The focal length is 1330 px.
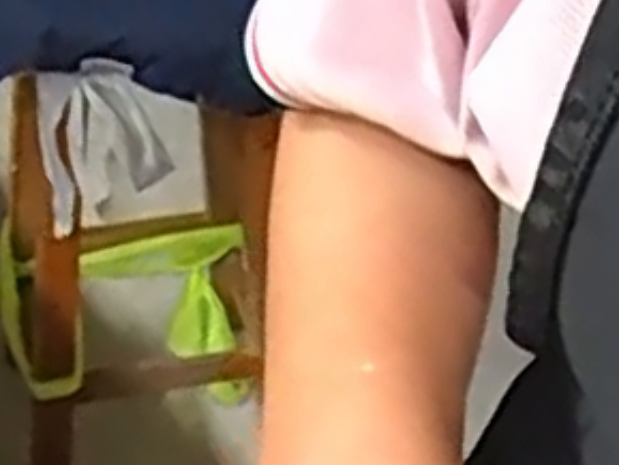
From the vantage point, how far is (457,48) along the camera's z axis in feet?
1.057

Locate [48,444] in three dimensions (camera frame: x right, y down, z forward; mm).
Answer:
(-274, 223, 1389)

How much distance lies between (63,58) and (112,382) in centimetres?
42.4

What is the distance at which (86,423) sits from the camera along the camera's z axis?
1.412 m

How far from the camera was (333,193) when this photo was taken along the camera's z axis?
0.368 m

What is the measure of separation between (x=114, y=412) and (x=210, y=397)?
0.363 ft

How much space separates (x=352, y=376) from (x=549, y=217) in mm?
74

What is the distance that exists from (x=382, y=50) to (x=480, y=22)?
3.9 cm

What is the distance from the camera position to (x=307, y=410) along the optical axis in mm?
307

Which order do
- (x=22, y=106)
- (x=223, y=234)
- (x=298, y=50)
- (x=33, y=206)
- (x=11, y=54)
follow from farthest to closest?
(x=223, y=234), (x=33, y=206), (x=22, y=106), (x=11, y=54), (x=298, y=50)

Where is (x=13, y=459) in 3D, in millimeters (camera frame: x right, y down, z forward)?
(-333, 256, 1486)

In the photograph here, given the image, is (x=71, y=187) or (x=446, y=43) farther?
(x=71, y=187)

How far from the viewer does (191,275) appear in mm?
1474

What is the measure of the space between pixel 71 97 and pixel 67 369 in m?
0.336

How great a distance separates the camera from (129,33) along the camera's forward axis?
1.026 m

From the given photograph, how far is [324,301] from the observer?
335 mm

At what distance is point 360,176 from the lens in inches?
14.29

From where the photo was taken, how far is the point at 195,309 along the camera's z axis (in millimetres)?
1467

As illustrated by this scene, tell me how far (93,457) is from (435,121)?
1.128 metres

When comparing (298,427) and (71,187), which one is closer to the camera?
(298,427)

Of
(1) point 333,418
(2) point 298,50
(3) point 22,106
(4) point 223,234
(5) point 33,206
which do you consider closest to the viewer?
(1) point 333,418

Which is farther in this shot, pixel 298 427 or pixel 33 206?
pixel 33 206

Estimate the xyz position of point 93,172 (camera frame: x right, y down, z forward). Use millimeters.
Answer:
(-176, -49, 1073)
